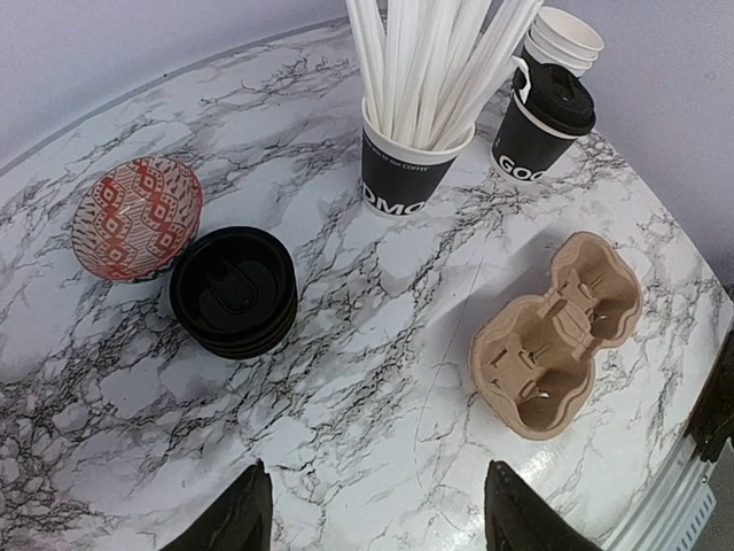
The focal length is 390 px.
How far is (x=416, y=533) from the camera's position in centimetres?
25.2

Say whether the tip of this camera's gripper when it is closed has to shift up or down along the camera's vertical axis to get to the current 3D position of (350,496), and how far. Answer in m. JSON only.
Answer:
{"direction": "down", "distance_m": 0.105}

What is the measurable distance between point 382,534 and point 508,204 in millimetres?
335

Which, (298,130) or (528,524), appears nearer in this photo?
(528,524)

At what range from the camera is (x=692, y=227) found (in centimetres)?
48.1

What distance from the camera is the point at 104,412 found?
0.249m

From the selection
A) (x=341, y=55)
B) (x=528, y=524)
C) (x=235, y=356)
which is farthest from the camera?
(x=341, y=55)

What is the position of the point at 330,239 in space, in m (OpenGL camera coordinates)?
(-0.038, 0.039, -0.341)

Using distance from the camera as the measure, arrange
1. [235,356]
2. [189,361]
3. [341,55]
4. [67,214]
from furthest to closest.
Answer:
[341,55] → [67,214] → [189,361] → [235,356]

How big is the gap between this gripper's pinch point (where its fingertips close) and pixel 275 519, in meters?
0.205

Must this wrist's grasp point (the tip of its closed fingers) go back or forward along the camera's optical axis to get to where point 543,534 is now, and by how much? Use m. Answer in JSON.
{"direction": "back", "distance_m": 0.035}

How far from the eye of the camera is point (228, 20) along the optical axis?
0.418 m

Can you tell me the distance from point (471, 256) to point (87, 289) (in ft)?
1.181

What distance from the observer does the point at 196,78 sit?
40.6 centimetres

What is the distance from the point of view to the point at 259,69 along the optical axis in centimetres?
42.5

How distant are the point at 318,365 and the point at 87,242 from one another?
22.1cm

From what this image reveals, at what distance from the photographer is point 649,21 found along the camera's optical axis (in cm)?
37.0

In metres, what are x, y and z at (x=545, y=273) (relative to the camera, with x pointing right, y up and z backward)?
(0.171, 0.010, -0.362)

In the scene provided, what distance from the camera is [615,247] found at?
39.5 centimetres

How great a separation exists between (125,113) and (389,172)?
0.345 m

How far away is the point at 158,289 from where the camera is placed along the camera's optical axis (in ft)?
0.976

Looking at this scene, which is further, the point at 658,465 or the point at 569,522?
the point at 658,465

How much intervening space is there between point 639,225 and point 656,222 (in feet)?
0.145

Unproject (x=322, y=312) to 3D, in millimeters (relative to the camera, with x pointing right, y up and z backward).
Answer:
(-42, -24, -313)

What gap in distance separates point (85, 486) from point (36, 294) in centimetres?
18.5

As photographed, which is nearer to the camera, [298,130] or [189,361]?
[189,361]

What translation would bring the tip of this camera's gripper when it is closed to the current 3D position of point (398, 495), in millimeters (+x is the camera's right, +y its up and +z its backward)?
(17, -107, -170)
